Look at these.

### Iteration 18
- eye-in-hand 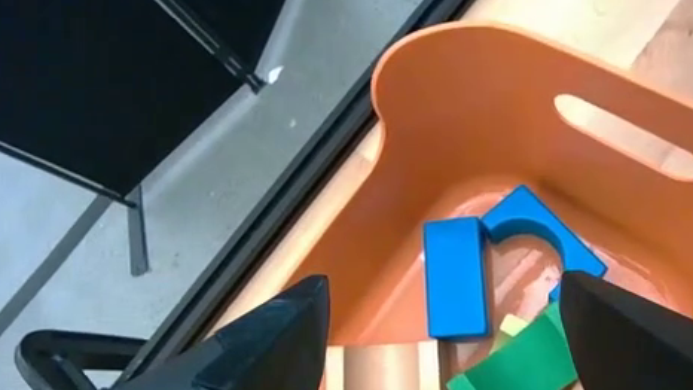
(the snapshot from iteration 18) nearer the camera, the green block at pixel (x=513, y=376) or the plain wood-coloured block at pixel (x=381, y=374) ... green block

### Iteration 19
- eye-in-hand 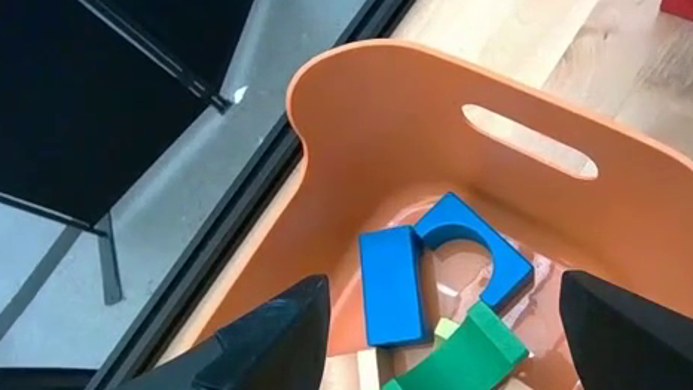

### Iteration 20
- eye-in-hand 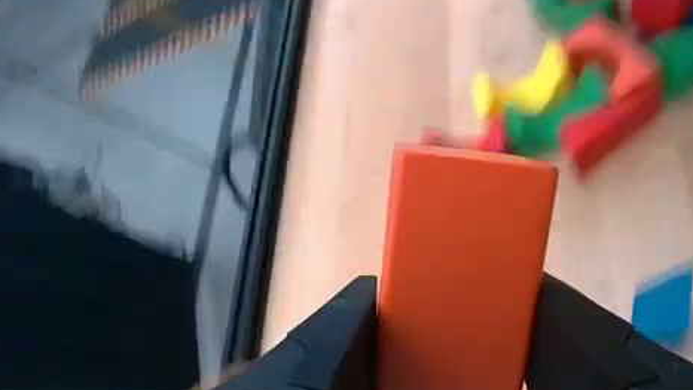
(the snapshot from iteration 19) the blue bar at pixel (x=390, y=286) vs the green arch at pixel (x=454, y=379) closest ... green arch
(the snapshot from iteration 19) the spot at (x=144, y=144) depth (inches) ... 57

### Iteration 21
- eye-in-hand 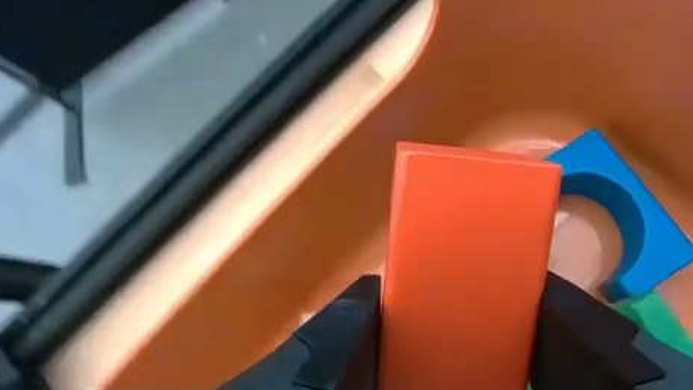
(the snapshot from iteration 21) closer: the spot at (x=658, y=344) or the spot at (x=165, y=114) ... spot at (x=658, y=344)
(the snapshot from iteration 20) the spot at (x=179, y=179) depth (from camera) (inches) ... 81
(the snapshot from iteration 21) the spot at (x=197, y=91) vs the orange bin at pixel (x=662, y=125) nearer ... orange bin at pixel (x=662, y=125)
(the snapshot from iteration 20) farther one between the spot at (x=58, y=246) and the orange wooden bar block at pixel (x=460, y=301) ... spot at (x=58, y=246)
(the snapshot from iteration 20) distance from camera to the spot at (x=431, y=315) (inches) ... 3
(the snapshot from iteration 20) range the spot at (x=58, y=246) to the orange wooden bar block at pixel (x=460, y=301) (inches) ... 59
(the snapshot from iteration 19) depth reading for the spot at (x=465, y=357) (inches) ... 8
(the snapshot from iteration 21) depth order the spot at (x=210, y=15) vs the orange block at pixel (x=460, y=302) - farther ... spot at (x=210, y=15)
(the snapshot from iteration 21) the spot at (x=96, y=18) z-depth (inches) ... 49
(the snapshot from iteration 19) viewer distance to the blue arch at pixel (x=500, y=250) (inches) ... 9
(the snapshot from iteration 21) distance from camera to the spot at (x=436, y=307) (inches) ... 3
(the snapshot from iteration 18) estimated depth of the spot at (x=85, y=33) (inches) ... 46
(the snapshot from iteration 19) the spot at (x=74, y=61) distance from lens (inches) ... 47
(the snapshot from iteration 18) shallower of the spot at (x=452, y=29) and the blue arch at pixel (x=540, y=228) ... spot at (x=452, y=29)
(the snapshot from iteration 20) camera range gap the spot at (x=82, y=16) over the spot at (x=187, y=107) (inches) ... 52
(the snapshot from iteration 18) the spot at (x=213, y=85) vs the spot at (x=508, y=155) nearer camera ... spot at (x=508, y=155)
